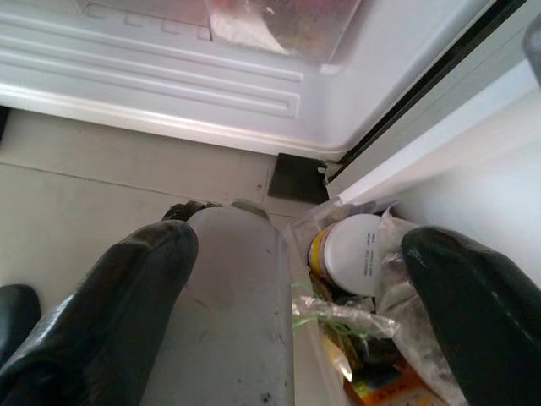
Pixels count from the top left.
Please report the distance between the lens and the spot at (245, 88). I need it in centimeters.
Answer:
48.0 cm
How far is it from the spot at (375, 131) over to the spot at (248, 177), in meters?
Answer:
0.240 m
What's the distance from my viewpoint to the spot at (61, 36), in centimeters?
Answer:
46.7 cm
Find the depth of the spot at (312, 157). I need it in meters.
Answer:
0.502 m
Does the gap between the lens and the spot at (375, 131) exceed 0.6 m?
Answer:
no
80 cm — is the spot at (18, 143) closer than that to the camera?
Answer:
yes
